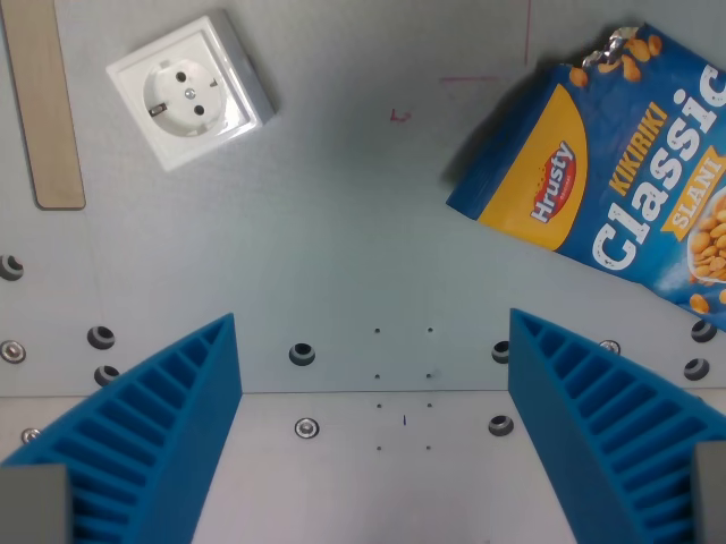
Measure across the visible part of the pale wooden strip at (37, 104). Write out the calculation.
Actual span ≈ 3.7 cm
Edge pixels: (18, 108), (68, 100)
Span in pixels = sqrt((68 - 18)^2 + (108 - 100)^2) = 51 px
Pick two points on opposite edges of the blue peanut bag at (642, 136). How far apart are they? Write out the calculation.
Actual span ≈ 16.7 cm
Edge pixels: (586, 264), (682, 47)
Span in pixels = sqrt((682 - 586)^2 + (264 - 47)^2) = 237 px
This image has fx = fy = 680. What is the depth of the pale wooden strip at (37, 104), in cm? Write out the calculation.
Depth = focal length * actual span / span in pixels = 680 * 3.7 / 51 = 49.3 cm
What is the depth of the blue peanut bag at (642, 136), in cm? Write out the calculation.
Depth = focal length * actual span / span in pixels = 680 * 16.7 / 237 = 47.9 cm
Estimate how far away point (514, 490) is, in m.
0.679
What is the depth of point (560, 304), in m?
0.589
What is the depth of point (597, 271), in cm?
57.7
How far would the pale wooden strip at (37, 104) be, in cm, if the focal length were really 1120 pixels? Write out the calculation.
Depth = focal length * actual span / span in pixels = 1120 * 3.7 / 51 = 81.3 cm
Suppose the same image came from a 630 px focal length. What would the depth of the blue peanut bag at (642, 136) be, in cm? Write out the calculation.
Depth = focal length * actual span / span in pixels = 630 * 16.7 / 237 = 44.4 cm
